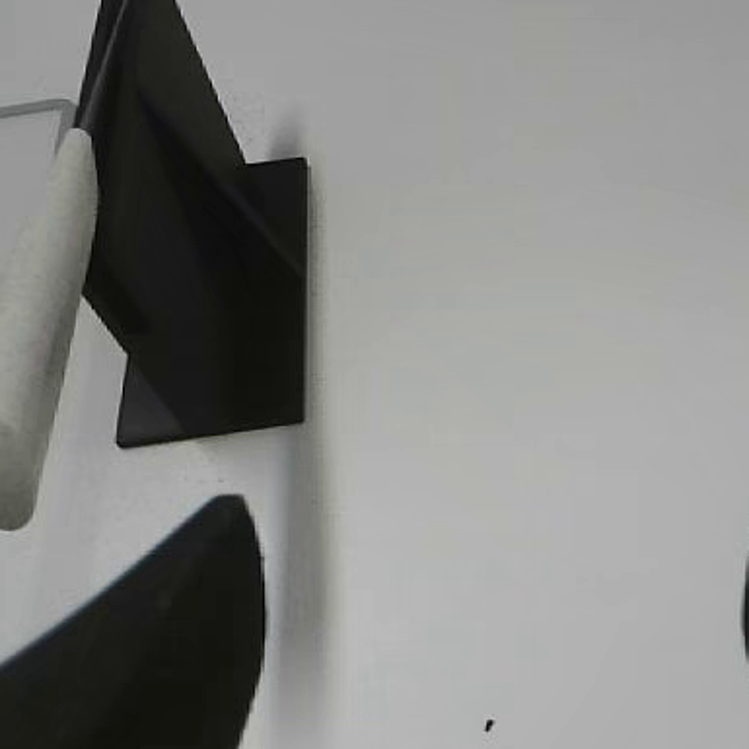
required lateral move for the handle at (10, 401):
left
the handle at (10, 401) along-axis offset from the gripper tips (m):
0.12
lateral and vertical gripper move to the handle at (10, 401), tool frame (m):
left by 0.12 / down by 0.03
